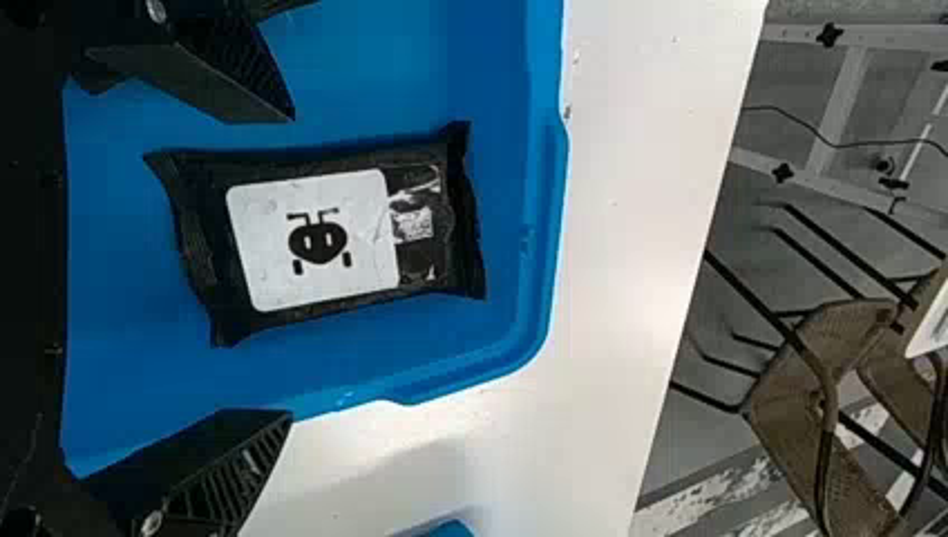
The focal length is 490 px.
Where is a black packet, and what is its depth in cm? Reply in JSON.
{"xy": [325, 231], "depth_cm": 21.7}
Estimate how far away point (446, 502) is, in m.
0.403
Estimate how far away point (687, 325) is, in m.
1.755
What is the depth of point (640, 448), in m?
0.494
